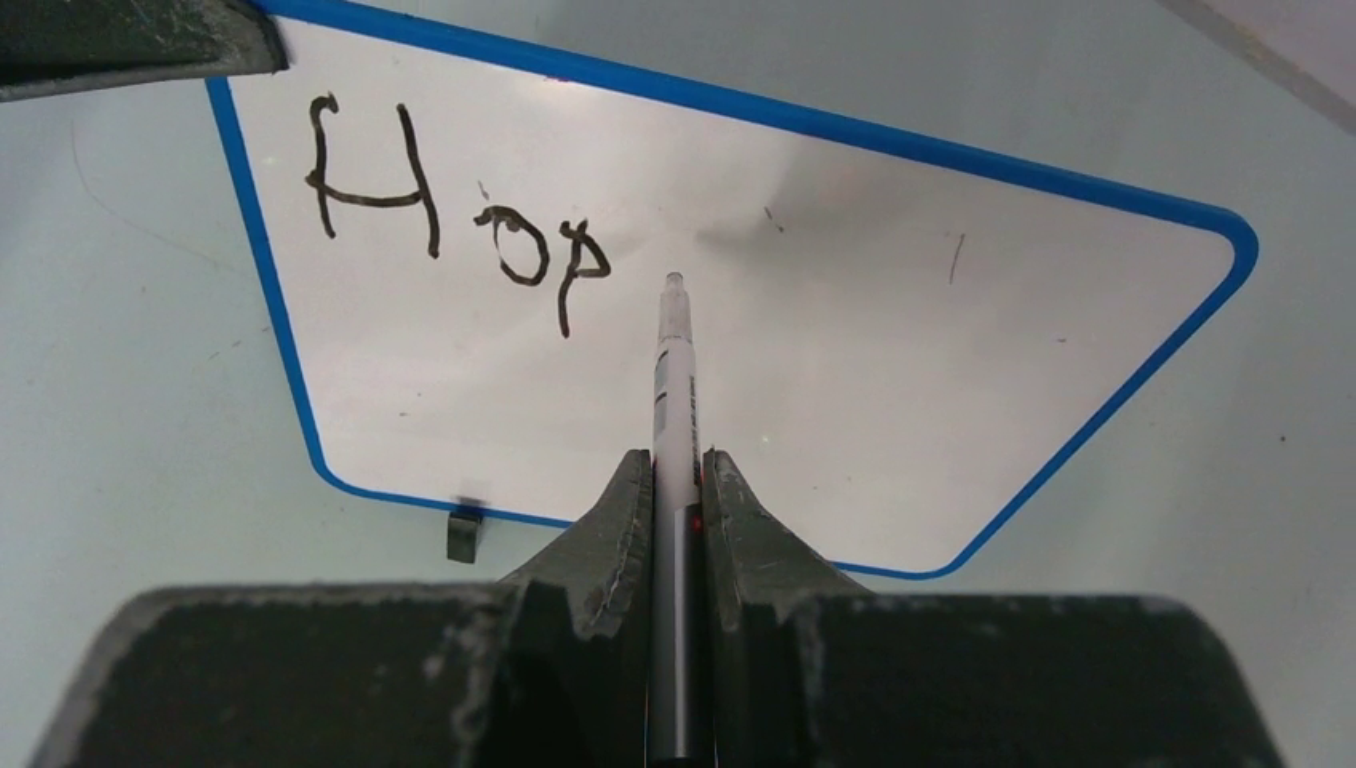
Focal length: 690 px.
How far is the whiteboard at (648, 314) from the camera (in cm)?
23.4
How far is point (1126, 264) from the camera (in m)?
0.204
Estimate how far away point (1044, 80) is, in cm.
38.2
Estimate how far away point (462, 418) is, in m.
0.269
